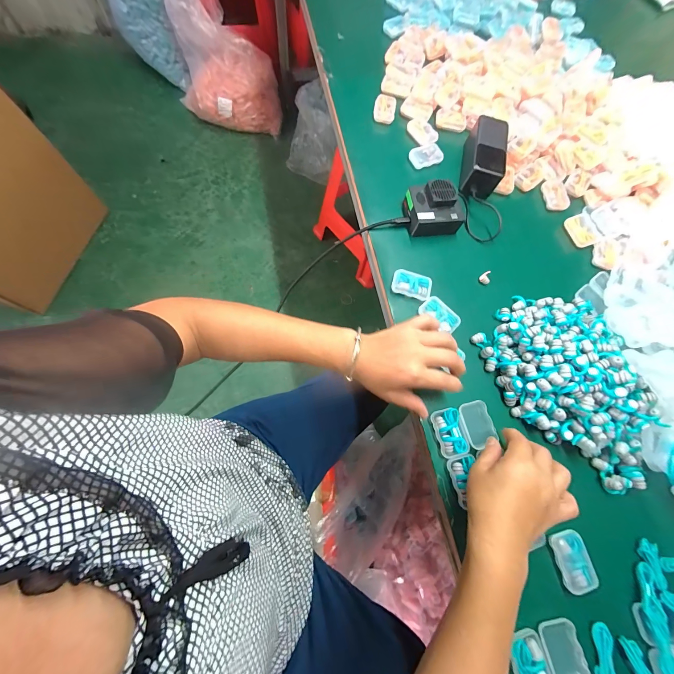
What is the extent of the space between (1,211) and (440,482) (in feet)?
5.190

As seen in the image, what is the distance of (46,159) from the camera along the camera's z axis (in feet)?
3.242

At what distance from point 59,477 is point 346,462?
733mm

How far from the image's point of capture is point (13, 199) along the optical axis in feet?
3.329

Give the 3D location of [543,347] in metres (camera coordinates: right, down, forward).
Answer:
(0.261, 0.013, 0.368)

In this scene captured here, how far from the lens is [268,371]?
1101mm

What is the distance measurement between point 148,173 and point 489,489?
178.3 cm

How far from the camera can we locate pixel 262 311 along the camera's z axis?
13.53 inches

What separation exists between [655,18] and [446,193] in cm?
106.2

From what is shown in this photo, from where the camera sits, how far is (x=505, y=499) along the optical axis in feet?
0.872

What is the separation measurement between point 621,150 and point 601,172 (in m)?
0.058

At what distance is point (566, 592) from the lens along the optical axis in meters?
0.329

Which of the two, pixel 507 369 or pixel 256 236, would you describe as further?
pixel 256 236

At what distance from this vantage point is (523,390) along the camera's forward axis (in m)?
0.374

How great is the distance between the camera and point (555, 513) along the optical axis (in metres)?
0.279

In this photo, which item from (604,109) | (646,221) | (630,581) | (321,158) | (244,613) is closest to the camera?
(244,613)

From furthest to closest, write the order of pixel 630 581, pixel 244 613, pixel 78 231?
pixel 78 231 > pixel 630 581 > pixel 244 613

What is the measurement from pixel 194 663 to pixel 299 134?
164.7 centimetres

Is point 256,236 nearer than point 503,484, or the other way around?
point 503,484

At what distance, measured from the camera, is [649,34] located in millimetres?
843

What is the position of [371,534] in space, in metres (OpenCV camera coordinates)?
(0.090, 0.509, 0.749)

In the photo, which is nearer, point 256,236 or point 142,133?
point 256,236

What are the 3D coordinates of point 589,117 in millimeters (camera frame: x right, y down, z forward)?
(473, -411, 546)
